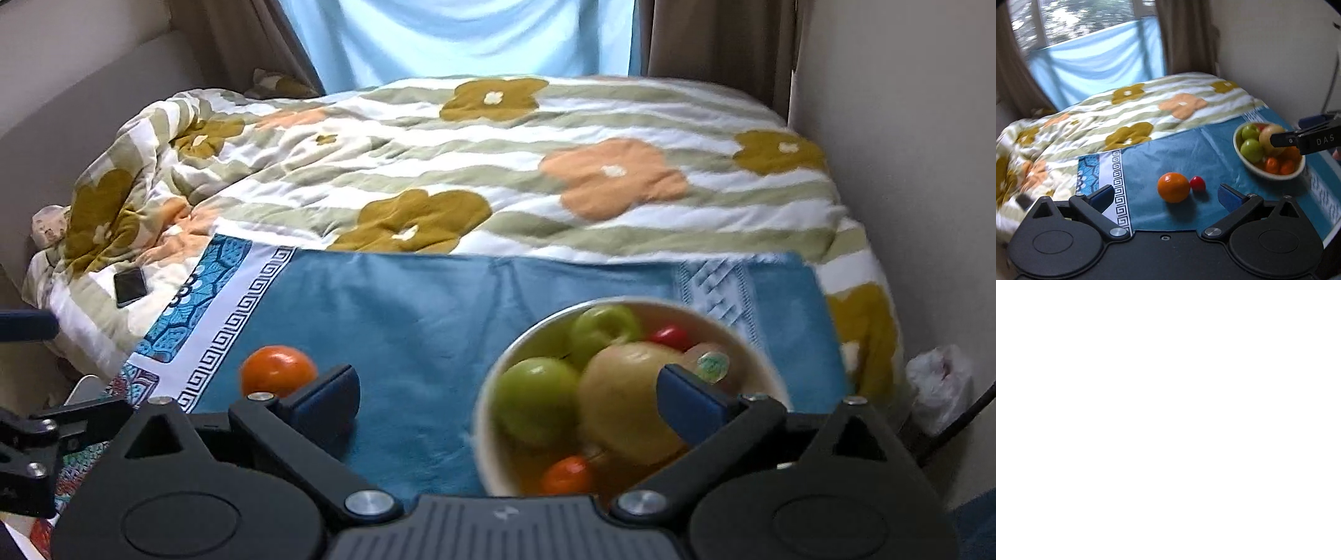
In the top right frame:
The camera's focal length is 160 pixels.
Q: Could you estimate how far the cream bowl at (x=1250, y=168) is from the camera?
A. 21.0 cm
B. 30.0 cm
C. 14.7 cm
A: B.
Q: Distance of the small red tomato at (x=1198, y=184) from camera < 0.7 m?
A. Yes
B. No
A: A.
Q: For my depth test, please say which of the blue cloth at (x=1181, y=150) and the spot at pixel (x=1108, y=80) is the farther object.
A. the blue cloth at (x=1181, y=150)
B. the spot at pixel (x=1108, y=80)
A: B.
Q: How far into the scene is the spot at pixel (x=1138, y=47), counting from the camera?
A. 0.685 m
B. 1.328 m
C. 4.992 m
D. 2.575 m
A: B.
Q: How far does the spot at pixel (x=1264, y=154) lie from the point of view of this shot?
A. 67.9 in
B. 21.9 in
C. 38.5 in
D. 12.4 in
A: D.
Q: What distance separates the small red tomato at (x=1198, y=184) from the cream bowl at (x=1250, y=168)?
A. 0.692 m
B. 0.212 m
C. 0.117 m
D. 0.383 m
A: C.
